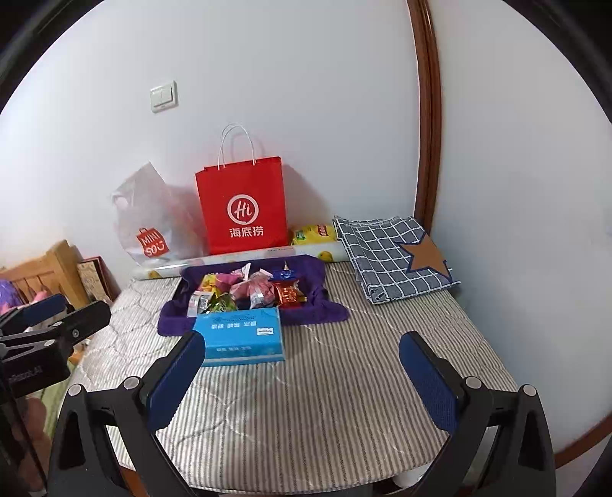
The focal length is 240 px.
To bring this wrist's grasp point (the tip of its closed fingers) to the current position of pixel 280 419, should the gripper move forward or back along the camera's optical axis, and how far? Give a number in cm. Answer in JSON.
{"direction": "forward", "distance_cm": 15.9}

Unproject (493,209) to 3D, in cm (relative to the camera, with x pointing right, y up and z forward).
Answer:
(46.0, 13.7, 41.9)

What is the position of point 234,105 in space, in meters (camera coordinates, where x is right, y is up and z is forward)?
(-0.190, 0.448, 0.528)

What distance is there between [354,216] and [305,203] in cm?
16.9

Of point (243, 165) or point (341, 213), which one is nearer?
point (243, 165)

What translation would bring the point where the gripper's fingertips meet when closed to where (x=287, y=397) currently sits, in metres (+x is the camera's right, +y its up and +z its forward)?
(-0.024, -0.162, 0.190)

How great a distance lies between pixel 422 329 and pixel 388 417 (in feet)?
0.663

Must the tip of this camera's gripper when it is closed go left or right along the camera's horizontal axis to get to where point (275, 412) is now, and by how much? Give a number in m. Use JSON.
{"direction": "left", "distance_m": 0.040}

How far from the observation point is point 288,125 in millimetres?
581

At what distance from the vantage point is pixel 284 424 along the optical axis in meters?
0.281

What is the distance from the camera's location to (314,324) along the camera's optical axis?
0.454m

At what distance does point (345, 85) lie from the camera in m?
0.521

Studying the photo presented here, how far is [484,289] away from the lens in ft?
1.581

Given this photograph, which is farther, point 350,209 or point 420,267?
point 350,209

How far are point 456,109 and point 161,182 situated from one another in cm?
84.7

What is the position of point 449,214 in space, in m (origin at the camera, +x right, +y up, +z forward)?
(0.451, 0.157, 0.611)

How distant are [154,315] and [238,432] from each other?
361 millimetres

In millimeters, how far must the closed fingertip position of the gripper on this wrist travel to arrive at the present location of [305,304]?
367

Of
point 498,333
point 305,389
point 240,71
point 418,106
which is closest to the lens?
point 305,389

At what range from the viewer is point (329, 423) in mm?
278

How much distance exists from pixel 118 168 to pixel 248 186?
1.636ft

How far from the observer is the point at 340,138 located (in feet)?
2.016

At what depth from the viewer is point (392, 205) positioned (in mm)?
746

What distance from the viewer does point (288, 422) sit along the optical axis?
0.283 m

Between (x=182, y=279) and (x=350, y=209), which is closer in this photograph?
(x=182, y=279)

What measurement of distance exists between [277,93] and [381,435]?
2.572 ft

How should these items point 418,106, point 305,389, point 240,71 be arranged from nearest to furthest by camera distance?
1. point 305,389
2. point 240,71
3. point 418,106
